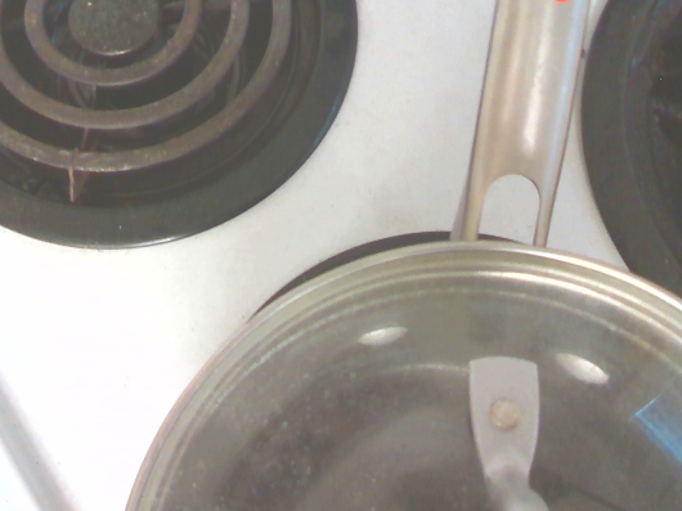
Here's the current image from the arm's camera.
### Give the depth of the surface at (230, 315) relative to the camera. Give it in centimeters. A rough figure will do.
29 cm

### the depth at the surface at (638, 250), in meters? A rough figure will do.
0.29 m

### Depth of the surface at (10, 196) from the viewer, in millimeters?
295 mm

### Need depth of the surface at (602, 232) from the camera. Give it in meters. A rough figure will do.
0.30 m

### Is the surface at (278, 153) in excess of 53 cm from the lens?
nope

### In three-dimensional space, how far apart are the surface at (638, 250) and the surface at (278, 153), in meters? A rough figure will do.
0.14 m

